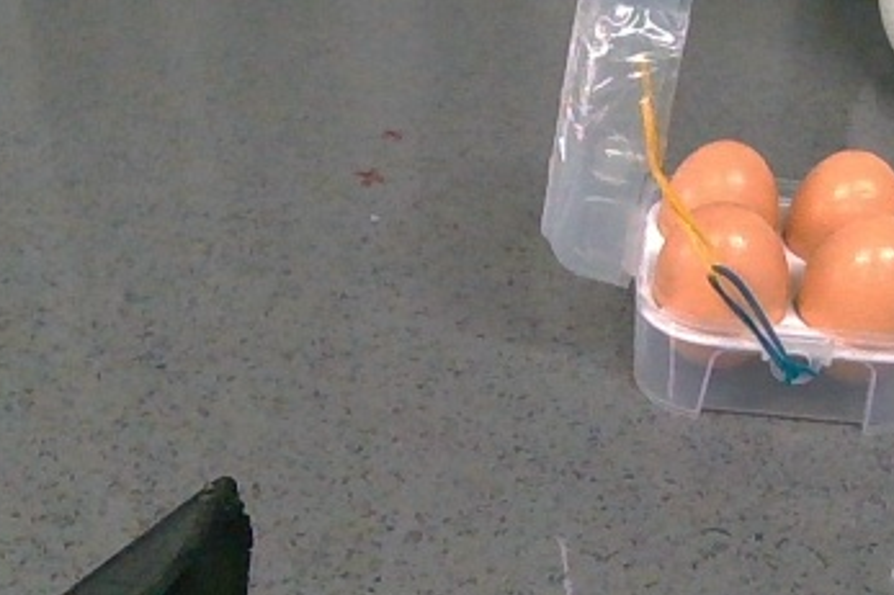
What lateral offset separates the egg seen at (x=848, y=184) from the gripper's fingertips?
8 cm to the right
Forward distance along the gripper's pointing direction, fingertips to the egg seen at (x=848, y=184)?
24 cm
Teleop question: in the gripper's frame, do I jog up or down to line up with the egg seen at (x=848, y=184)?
down
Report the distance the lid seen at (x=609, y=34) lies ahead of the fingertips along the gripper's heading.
24 cm
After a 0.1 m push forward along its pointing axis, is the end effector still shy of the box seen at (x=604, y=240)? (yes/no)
yes
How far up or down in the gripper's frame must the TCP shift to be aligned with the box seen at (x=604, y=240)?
8 cm down
